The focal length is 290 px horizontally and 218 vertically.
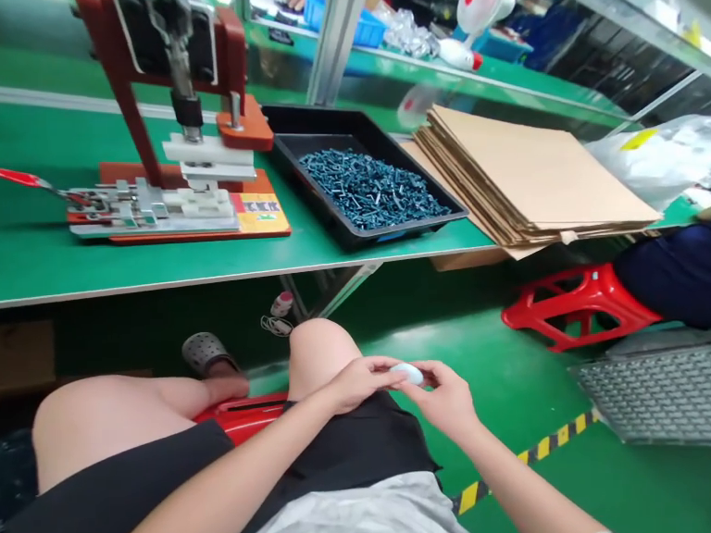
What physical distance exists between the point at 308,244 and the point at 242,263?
9.7 centimetres

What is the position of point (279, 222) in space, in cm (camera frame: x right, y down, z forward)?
(-10.7, -8.0, 41.6)

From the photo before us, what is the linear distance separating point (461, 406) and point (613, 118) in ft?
7.64

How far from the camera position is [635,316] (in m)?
1.19

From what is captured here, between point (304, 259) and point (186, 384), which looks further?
point (186, 384)

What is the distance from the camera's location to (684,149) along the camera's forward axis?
870mm

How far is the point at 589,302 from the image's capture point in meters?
1.26

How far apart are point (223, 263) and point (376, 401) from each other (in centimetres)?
37.4

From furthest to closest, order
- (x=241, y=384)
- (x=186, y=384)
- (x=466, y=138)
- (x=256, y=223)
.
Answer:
(x=241, y=384)
(x=466, y=138)
(x=186, y=384)
(x=256, y=223)

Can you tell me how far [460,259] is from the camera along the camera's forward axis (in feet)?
4.60

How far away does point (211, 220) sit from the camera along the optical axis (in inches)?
14.56

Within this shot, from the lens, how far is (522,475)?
0.30 meters

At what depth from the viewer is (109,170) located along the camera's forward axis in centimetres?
37.9

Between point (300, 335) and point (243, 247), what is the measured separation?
269 mm

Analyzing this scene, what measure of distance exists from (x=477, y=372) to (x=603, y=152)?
1.19 meters

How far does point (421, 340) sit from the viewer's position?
1.35m

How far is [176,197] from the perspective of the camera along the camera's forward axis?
0.35 m

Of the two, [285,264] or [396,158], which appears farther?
[396,158]

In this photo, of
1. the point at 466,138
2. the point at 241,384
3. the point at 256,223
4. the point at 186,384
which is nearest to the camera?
the point at 256,223

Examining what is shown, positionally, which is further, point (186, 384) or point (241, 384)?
point (241, 384)

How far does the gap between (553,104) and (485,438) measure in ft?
6.23

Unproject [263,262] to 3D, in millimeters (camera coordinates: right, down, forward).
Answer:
(-125, -6, 394)

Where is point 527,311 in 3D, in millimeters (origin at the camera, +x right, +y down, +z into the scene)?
(855, 302, 1420)
